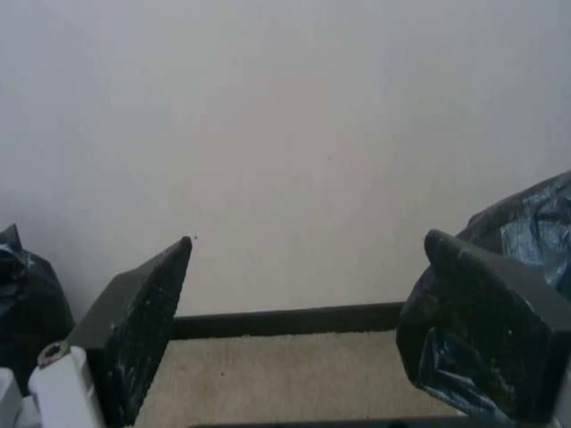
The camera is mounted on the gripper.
Prompt: How far off is the spot at (x=366, y=403) from the dark baseboard located at (x=285, y=320)? In cm, please. A rough figure will do. Answer in JSON.
Response: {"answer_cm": 28}

Prompt: Which lies at a shorter distance from the camera: the spot at (x=529, y=230) or the spot at (x=256, y=298)? Answer in JSON.
Response: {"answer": "spot at (x=529, y=230)"}

Prompt: Need depth of the dark baseboard located at (x=285, y=320) from the camera. In cm, please. A rough figure will do. Answer in JSON.
Response: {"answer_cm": 77}

Prompt: Can you estimate how far the spot at (x=256, y=298) is from the spot at (x=566, y=149)? In cm, please. A rough figure will do. Answer in JSON.
Response: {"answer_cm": 71}

Prompt: Find the depth of the spot at (x=152, y=139). In cm, please. A rough figure will do. Answer in JSON.
Response: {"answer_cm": 68}

Prompt: Let me know the depth of the spot at (x=465, y=49). In cm, please. A rough figure will do. Answer in JSON.
Response: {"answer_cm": 53}

Prompt: The spot at (x=339, y=244) — depth? In cm, please. A rough figure will do. Answer in JSON.
Response: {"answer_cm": 69}

